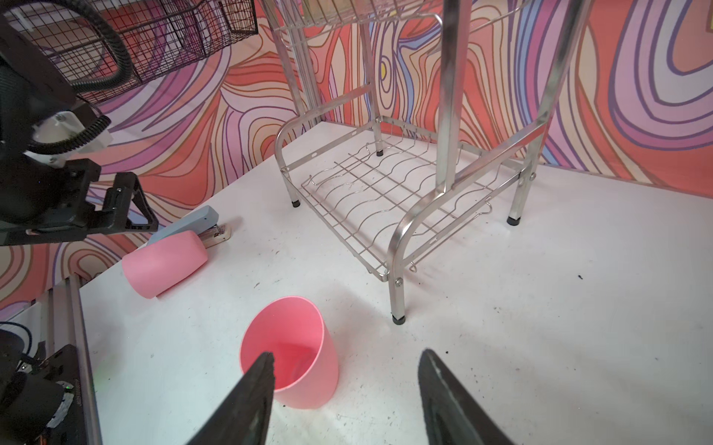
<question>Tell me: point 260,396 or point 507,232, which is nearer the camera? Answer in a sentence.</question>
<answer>Out of point 260,396 and point 507,232, closest to the camera is point 260,396.</answer>
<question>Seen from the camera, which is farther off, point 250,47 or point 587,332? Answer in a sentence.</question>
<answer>Between point 250,47 and point 587,332, the more distant from the lens is point 250,47.</answer>
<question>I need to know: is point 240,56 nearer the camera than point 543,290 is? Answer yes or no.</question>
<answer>no</answer>
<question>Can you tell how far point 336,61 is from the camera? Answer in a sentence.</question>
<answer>Point 336,61 has a depth from the camera of 685 mm.</answer>
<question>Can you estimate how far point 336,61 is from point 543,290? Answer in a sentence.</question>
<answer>A string stretched from point 543,290 to point 336,61 would measure 676 mm.</answer>
